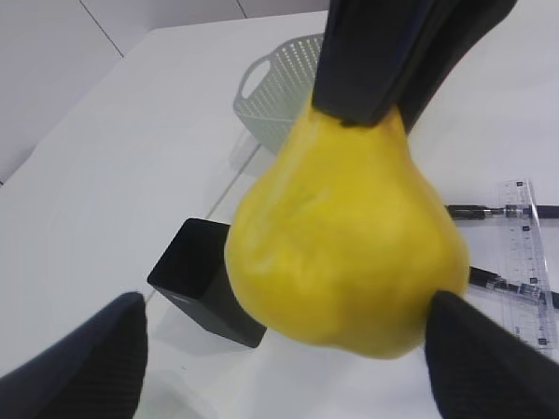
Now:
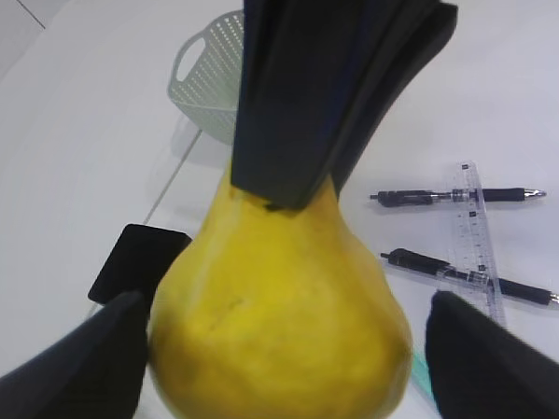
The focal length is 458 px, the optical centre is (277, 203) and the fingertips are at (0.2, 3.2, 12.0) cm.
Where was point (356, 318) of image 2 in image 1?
[418, 215]
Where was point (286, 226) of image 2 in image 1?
[359, 138]
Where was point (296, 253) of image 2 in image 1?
[367, 160]
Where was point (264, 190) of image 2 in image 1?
[343, 106]
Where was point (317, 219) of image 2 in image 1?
[387, 137]
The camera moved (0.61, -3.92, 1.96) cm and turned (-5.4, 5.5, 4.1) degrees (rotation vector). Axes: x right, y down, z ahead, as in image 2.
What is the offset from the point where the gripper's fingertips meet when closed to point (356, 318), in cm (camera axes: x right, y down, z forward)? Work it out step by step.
Match in image 1: (418, 215)
Lens distortion: small
Without the rotation = (418, 215) rotated by (5.4, -5.5, -4.1) degrees = (370, 164)
Parallax in y = 164 - 318 = -154 px
Pixels from centre = 164 - 203 = -39 px
Depth = (focal length × move down - pixels from centre × move ahead) / parallax = (458 × (-3.92) - (-39) × 1.96) / (-154) = (-1795.36 - (-76.44)) / (-154) = -1718.92 / (-154) = 11.2 cm
Right of the camera = (x - centre x) × depth / focal length = (356 - 277) × 11.2 / 458 = 1.9 cm
Down from the camera = (y - centre y) × depth / focal length = (318 - 203) × 11.2 / 458 = 2.8 cm
Offset = (right, down, depth) - fingertips = (1.9, 2.8, 11.2) - (0.2, 3.2, 12.0) = (1.7, -0.4, -0.8) cm
If I closed now, would that point be between the fingertips? yes
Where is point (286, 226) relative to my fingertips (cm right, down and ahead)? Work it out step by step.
Match in image 1: (359, 138)
Lens distortion: small
Without the rotation = (359, 138) rotated by (5.4, -5.5, -4.1) degrees = (309, 90)
Parallax in y = 90 - 226 = -136 px
Pixels from centre = 90 - 203 = -113 px
Depth = (focal length × move down - pixels from centre × move ahead) / parallax = (458 × (-3.92) - (-113) × 1.96) / (-136) = (-1795.36 - (-221.48)) / (-136) = -1573.88 / (-136) = 11.6 cm
Right of the camera = (x - centre x) × depth / focal length = (286 - 277) × 11.6 / 458 = 0.2 cm
Down from the camera = (y - centre y) × depth / focal length = (226 - 203) × 11.6 / 458 = 0.6 cm
Offset = (right, down, depth) - fingertips = (0.2, 0.6, 11.6) - (0.2, 3.2, 12.0) = (0.0, -2.6, -0.4) cm
If I closed now, would that point be between the fingertips? no
